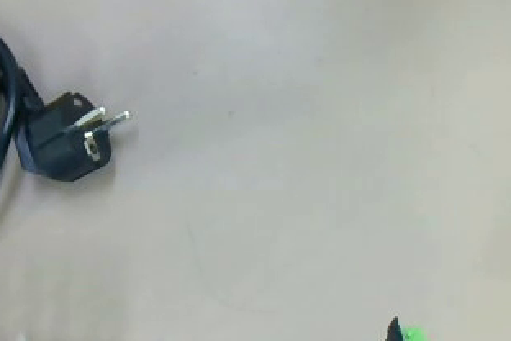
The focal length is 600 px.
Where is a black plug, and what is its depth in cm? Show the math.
Location: (64, 136)
Edges: (53, 177), (83, 97)
Size in the image = sqrt((83 - 53)**2 + (177 - 97)**2) = 85 px
Real size ~ 3.9 cm
Distance = focal length * real size / size in the image = 600 * 3.9 / 85 = 27.5 cm
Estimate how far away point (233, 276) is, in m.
0.28
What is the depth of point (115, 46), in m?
0.28
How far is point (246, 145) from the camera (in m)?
0.28
